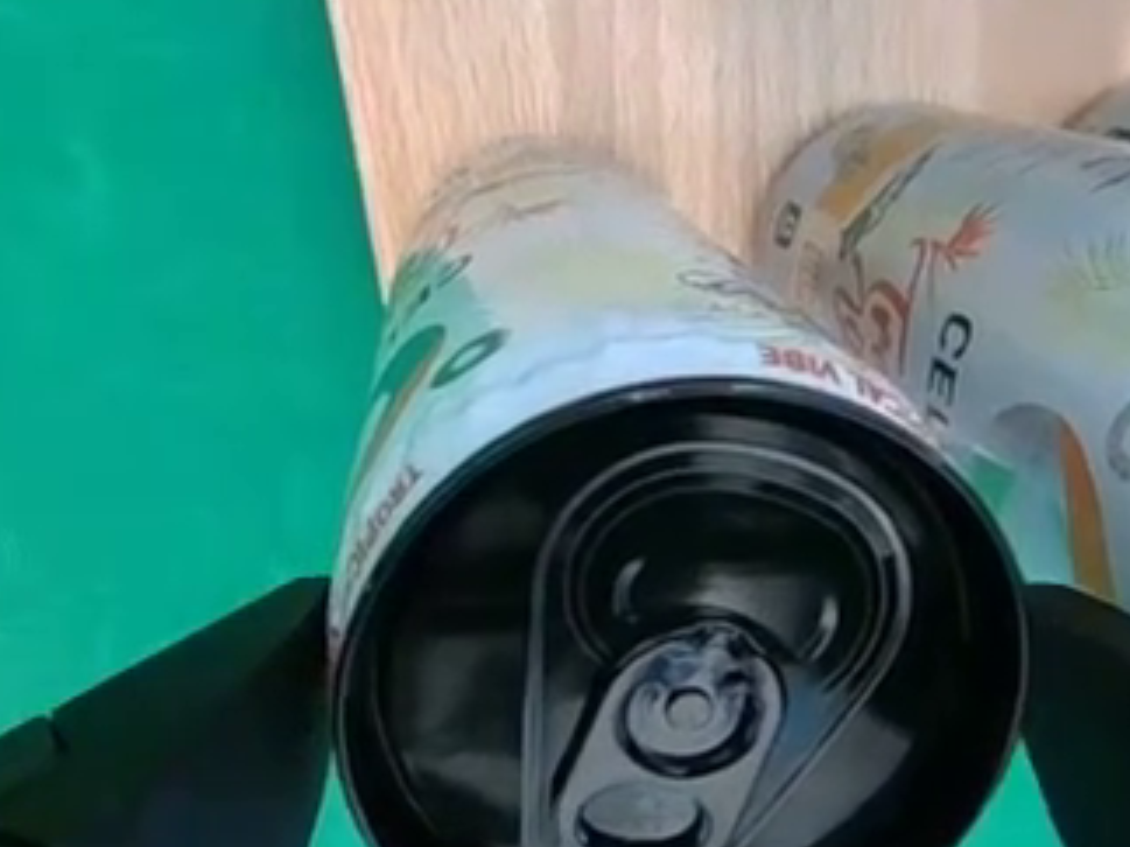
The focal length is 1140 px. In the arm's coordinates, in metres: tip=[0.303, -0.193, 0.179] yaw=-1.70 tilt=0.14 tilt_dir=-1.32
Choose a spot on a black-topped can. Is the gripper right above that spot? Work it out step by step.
Black-topped can: pixel (676, 593)
Where the gripper would land: (684, 627)
Error right in the image ≈ -0.004 m
Error up in the image ≈ 0.011 m
Image right, in the arm's axes = (cos(yaw), sin(yaw)) = (cos(-1.70), sin(-1.70)) = (-0.129, -0.992)
Image up, in the arm's axes = (-sin(yaw), cos(yaw)) = (0.992, -0.129)
Move = error right * image right + error up * image up = -0.004 * (-0.129, -0.992) + 0.011 * (0.992, -0.129) = (0.011, 0.003) m
Goal = tip + move = (0.303, -0.193) + (0.011, 0.003) = (0.314, -0.190) m
Distance to move = sqrt(0.011^2 + 0.003^2) = 0.011 m
Lined up (within 0.02 m)? 0.011 < 0.02, so yes
